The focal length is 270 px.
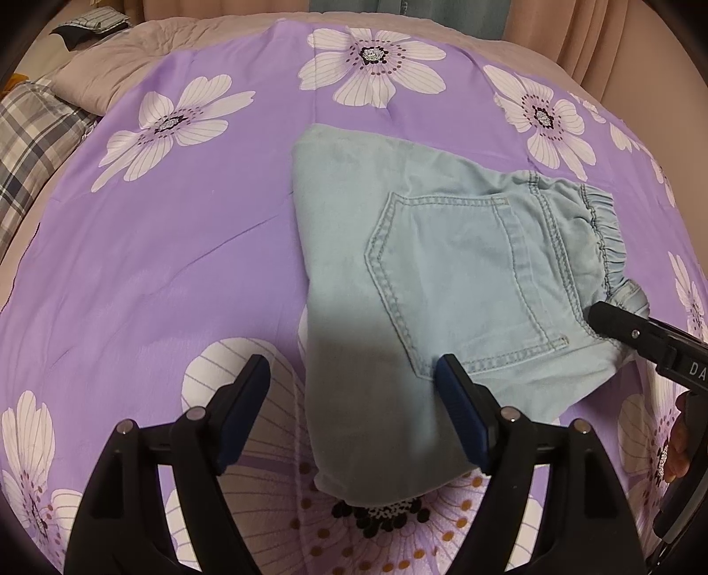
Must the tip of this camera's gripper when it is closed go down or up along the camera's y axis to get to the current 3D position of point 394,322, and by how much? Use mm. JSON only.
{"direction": "up", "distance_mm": 22}

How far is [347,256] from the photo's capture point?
12.1cm

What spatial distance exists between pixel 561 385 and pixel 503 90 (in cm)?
40.4

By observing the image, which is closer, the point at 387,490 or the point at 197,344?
the point at 387,490

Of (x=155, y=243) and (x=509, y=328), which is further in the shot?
(x=155, y=243)

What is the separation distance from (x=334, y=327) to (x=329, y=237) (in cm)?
4.3

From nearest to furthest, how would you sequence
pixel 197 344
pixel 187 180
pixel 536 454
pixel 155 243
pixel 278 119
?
1. pixel 536 454
2. pixel 197 344
3. pixel 155 243
4. pixel 187 180
5. pixel 278 119

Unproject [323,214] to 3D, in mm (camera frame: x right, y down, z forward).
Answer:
(-16, -37, 129)

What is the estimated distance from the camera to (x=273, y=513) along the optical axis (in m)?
0.09

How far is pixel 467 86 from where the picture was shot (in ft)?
0.90

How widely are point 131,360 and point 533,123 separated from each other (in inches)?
19.98

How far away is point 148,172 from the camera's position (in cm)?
19.8

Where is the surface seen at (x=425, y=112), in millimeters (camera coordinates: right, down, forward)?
(81, -206, 259)

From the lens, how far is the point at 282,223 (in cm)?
16.6

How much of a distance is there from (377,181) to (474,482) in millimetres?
162

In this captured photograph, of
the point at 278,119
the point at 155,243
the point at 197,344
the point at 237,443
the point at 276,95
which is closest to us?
the point at 237,443

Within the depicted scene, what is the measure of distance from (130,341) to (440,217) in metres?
0.20

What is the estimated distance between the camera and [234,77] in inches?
11.36

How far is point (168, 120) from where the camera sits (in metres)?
0.26

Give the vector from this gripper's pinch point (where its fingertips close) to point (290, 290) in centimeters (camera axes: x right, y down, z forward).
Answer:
(-3.4, -3.5, 1.2)

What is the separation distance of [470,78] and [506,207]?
11.41 inches

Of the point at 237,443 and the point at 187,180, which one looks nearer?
the point at 237,443

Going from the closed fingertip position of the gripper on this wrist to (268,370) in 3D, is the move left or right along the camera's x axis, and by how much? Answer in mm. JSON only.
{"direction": "left", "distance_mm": 35}

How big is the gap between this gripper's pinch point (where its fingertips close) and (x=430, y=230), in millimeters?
78

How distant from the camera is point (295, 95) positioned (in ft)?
0.91

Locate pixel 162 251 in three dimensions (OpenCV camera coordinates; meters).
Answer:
(-0.133, -0.027, 0.151)

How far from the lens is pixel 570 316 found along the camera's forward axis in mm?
127
